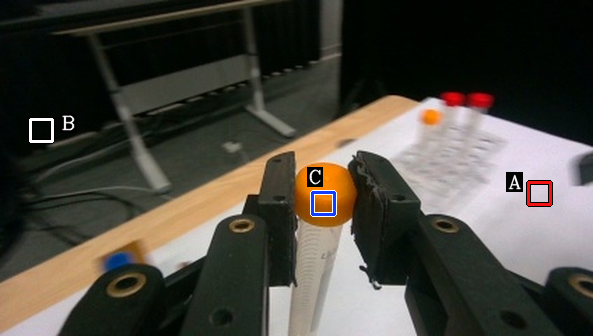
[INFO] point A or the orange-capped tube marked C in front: orange-capped tube marked C
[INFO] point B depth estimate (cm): 170.8
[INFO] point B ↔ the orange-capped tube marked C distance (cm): 219.0
